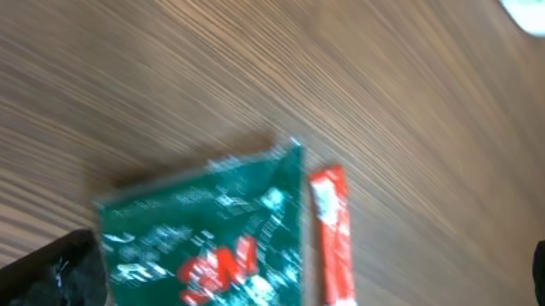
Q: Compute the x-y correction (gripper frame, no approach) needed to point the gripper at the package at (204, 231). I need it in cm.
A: 7.6 centimetres to the left and 13.3 centimetres down
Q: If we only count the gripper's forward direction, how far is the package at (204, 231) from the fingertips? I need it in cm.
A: 14.9 centimetres
